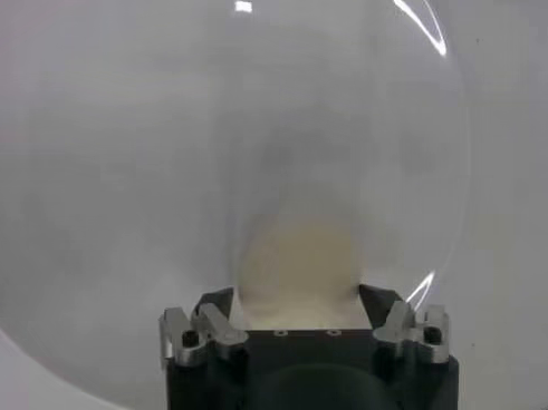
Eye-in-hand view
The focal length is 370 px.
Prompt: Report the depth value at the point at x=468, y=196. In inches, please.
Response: 11.5 inches

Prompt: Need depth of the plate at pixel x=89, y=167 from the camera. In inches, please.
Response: 8.2 inches

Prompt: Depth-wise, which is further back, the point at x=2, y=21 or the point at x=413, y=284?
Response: the point at x=413, y=284

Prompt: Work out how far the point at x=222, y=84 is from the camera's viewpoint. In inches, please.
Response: 9.0 inches

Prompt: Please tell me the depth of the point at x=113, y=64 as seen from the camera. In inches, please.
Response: 8.2 inches

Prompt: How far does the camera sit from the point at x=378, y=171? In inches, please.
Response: 10.3 inches

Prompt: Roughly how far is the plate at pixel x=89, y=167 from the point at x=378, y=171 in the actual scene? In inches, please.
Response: 7.3 inches

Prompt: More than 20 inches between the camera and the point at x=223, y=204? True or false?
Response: false

